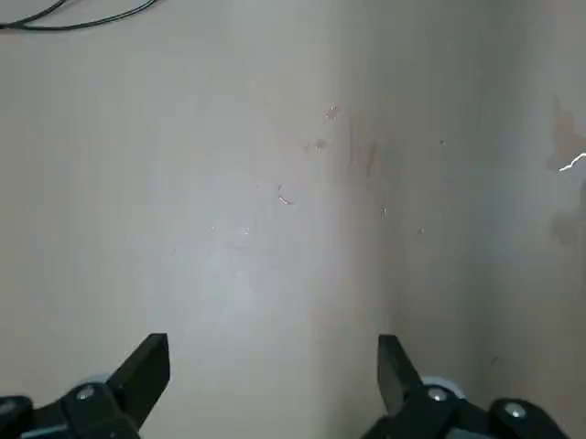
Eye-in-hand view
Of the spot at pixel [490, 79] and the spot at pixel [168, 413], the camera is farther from the spot at pixel [168, 413].
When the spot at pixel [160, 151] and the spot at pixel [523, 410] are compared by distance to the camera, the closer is the spot at pixel [523, 410].
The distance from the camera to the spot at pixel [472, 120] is twenty-two inches.
